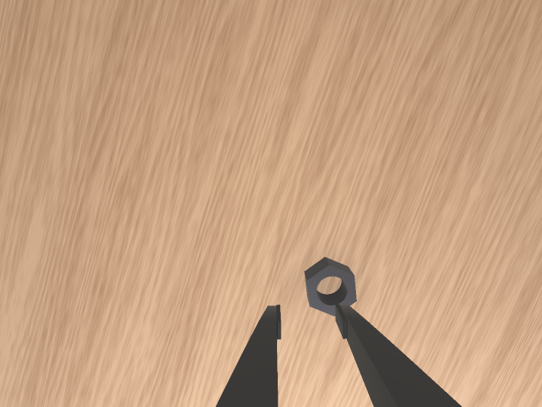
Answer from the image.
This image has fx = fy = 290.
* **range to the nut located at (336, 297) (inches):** 10
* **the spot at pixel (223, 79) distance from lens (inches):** 9
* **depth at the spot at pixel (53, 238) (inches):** 10
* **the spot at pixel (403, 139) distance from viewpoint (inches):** 9
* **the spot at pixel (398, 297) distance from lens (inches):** 10
